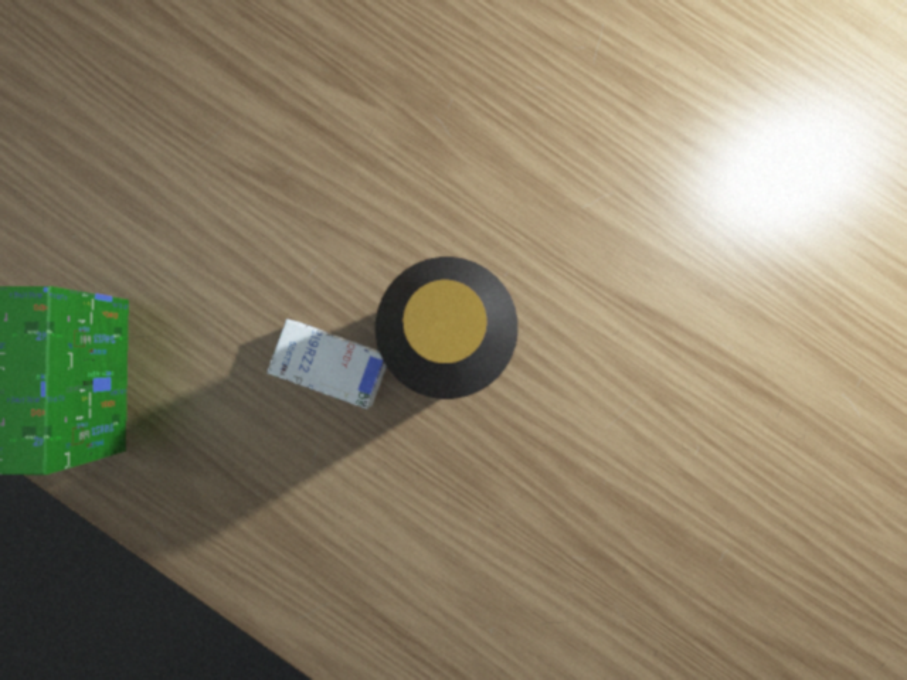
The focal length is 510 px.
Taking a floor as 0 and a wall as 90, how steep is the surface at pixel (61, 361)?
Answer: 90 degrees.
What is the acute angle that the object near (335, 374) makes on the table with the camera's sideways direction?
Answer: 20 degrees.
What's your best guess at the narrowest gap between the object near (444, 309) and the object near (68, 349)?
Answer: 0.167 metres.
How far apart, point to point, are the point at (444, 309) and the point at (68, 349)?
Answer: 0.216 metres.
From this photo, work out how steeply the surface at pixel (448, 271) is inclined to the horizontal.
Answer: 55 degrees.
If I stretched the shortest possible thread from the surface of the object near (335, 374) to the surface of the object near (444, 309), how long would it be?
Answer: 0.007 metres.
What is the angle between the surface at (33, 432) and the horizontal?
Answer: 0 degrees.
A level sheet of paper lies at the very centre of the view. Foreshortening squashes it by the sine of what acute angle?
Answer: 88 degrees.
